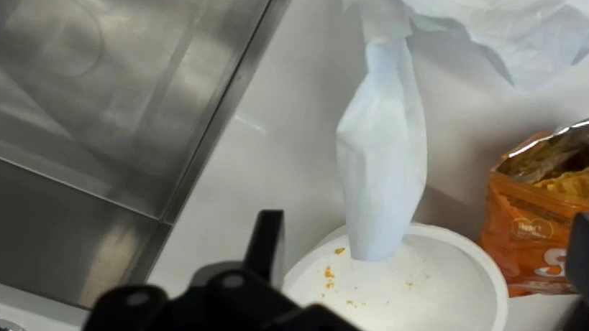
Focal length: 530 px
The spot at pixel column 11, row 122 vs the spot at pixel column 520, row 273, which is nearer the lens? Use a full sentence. Of the spot at pixel column 11, row 122 and the spot at pixel column 520, row 273, the shallower in depth is the spot at pixel column 520, row 273.
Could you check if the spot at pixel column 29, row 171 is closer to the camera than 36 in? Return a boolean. True
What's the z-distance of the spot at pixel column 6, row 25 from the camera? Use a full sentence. The camera sees the spot at pixel column 6, row 25 at a depth of 18.5 in.
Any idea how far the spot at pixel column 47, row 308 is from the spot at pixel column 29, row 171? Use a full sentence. The distance of the spot at pixel column 47, row 308 from the spot at pixel column 29, row 171 is about 7.0 in.
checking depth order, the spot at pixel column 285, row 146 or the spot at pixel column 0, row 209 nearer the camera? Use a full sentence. Between the spot at pixel column 0, row 209 and the spot at pixel column 285, row 146, the nearer to the camera turns out to be the spot at pixel column 285, row 146.
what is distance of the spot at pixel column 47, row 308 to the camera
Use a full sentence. From the viewpoint of this photo, the spot at pixel column 47, row 308 is 15.8 in away.
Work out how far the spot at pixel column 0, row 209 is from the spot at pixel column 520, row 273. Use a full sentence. The spot at pixel column 0, row 209 and the spot at pixel column 520, row 273 are 17.3 in apart.
